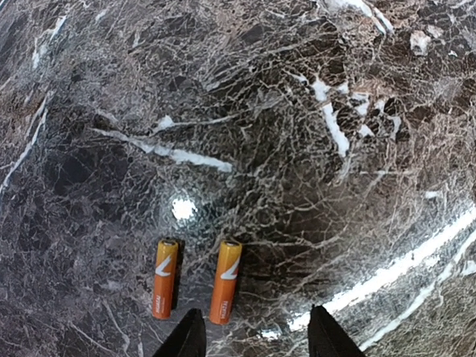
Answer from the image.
- how far left right up down to get on the orange battery at [229, 255]
- left 12 mm, up 3 mm
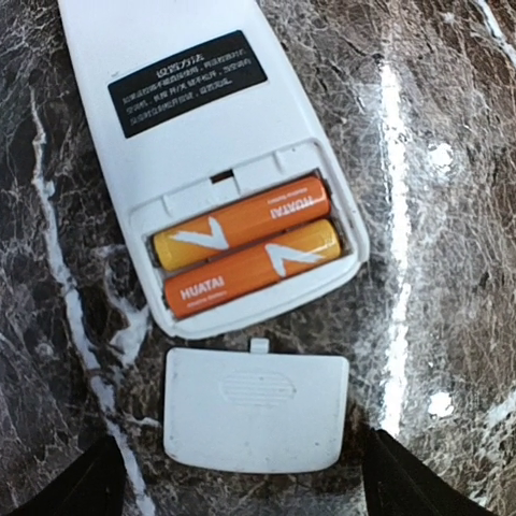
- how far left right up down to get on the black label at [219, 67]
A. left 7 mm, down 96 mm B. left 7 mm, up 96 mm
- B
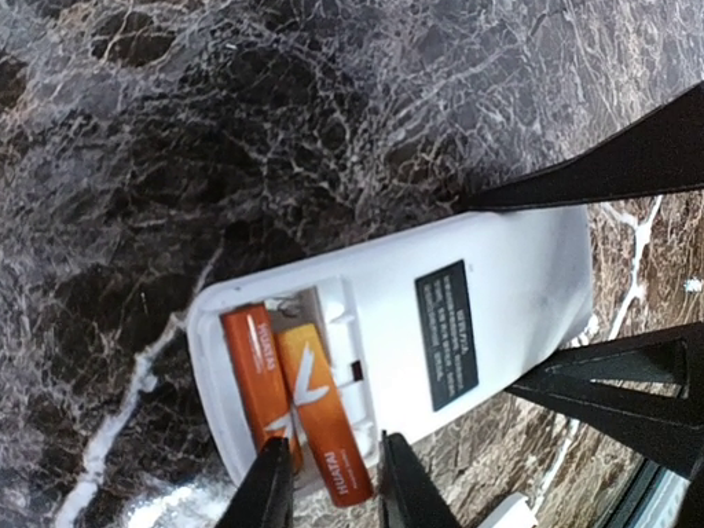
- how far left right up down to get on the orange battery at [304, 366]
- left 7 mm, up 18 mm
